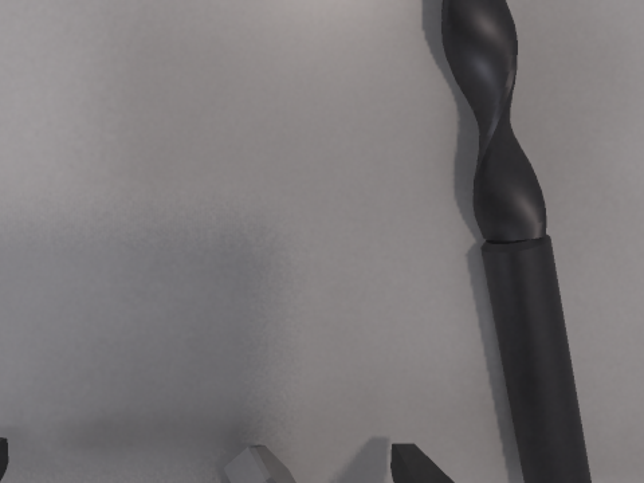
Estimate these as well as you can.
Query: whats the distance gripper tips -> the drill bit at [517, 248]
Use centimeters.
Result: about 6.0 centimeters
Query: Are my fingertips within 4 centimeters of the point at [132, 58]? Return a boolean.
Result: false
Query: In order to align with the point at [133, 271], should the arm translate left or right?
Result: left
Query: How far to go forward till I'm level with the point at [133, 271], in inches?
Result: about 0.2 inches
